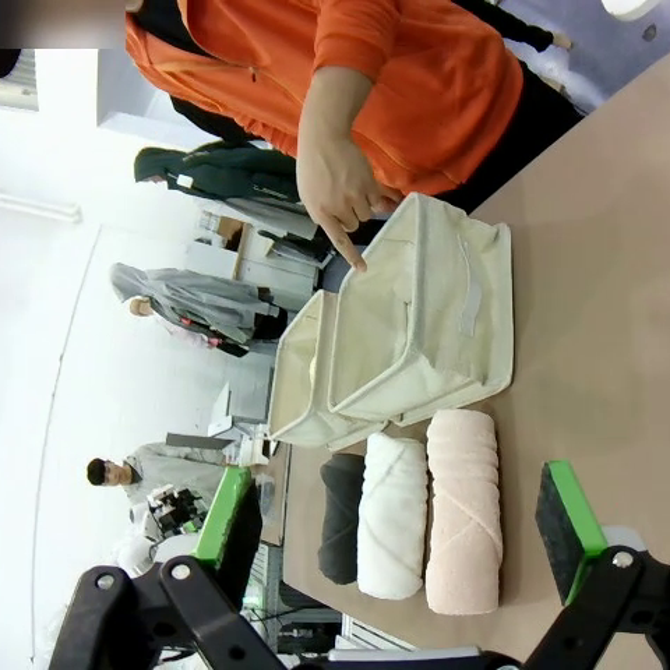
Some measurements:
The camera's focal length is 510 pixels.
Robot gripper fingers open to 200 millimeters: is the pink towel at pixel column 464, row 461 too wide to fit between them?
(A) Yes
(B) No
B
Going by the photo, to move the dark grey towel at pixel column 342, row 471 to where the pink towel at pixel column 464, row 461 is, would you go right or left?
(A) left
(B) right
B
So if the white towel at pixel column 395, row 480 were to go to where the pink towel at pixel column 464, row 461 is, what's that move in the camera's left/right, up/down and forward/back?
(A) 73 millimeters to the right, 52 millimeters down, 117 millimeters back
(B) 73 millimeters to the right, 52 millimeters up, 117 millimeters back
(C) 73 millimeters to the left, 52 millimeters down, 117 millimeters back
(D) 73 millimeters to the left, 52 millimeters up, 117 millimeters back
B
Which way, closer to the camera or farther from it, must the pink towel at pixel column 464, row 461 be carried to arrive at the dark grey towel at pixel column 342, row 471?
(A) closer
(B) farther
B
